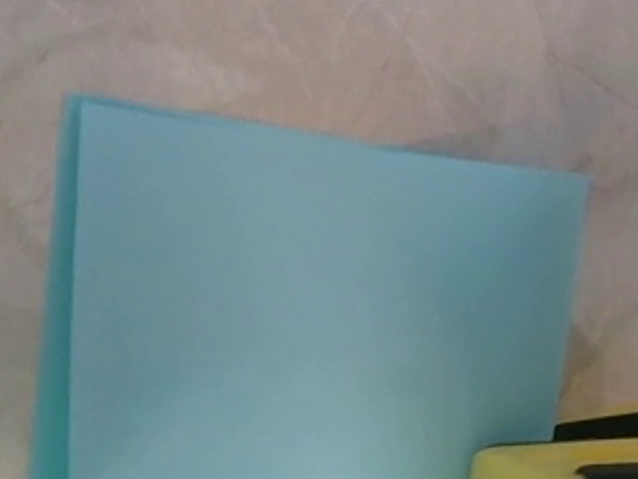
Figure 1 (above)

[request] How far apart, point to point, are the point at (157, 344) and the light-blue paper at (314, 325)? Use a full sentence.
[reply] The point at (157, 344) and the light-blue paper at (314, 325) are 2.7 centimetres apart.
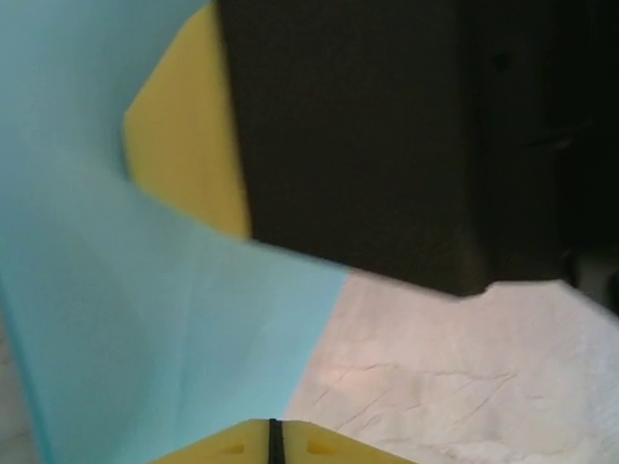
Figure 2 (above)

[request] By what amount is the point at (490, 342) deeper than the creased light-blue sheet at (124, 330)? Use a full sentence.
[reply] Taking the creased light-blue sheet at (124, 330) as the reference, the point at (490, 342) is farther away by 9.5 centimetres.
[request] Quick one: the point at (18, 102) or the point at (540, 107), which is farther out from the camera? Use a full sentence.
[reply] Of the point at (540, 107) and the point at (18, 102), the camera is farther from the point at (18, 102).
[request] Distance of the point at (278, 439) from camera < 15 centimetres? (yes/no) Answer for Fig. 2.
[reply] yes
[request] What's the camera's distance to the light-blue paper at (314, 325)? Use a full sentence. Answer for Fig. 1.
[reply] Relative to the camera, the light-blue paper at (314, 325) sits at a depth of 13.0 centimetres.
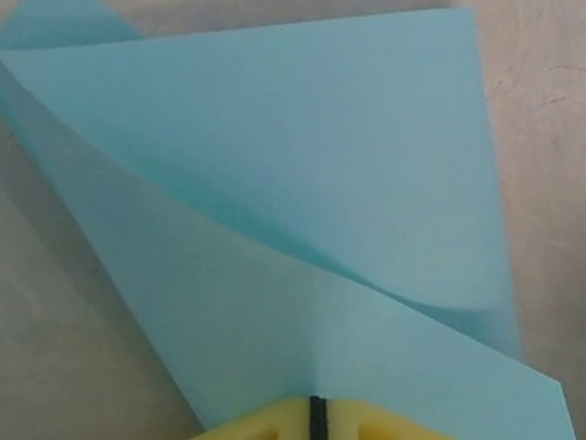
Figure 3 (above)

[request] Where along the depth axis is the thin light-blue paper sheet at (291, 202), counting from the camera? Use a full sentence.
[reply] The thin light-blue paper sheet at (291, 202) lies at roughly 9.9 centimetres from the camera.
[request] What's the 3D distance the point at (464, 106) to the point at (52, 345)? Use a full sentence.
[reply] A straight line from the point at (464, 106) to the point at (52, 345) would be 7.8 centimetres long.
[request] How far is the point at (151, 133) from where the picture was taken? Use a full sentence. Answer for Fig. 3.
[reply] The z-distance from the camera to the point at (151, 133) is 8.6 centimetres.
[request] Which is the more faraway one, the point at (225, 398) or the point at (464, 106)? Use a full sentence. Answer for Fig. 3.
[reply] Comparing the point at (464, 106) and the point at (225, 398), the more distant object is the point at (464, 106).
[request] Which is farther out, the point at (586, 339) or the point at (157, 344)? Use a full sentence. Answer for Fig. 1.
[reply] Checking the point at (586, 339) against the point at (157, 344), the farther from the camera turns out to be the point at (586, 339).
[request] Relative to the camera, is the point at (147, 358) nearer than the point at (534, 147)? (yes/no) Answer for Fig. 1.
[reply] yes
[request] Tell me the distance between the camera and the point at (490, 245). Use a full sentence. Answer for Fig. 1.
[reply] Along the camera's viewing axis, the point at (490, 245) is 15.0 centimetres out.
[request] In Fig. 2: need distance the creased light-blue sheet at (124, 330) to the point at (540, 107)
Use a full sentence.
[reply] The distance separating the creased light-blue sheet at (124, 330) and the point at (540, 107) is roughly 8.7 centimetres.
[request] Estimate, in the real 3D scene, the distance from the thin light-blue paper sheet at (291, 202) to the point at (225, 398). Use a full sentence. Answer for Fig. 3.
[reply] The actual distance between the thin light-blue paper sheet at (291, 202) and the point at (225, 398) is close to 2.9 centimetres.
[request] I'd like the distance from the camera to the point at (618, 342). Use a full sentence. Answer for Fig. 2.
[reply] Seen from the camera, the point at (618, 342) lies at a depth of 28.5 centimetres.
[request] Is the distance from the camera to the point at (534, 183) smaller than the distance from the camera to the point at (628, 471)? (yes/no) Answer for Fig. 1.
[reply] no
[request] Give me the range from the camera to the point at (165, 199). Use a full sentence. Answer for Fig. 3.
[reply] The depth of the point at (165, 199) is 8.8 centimetres.
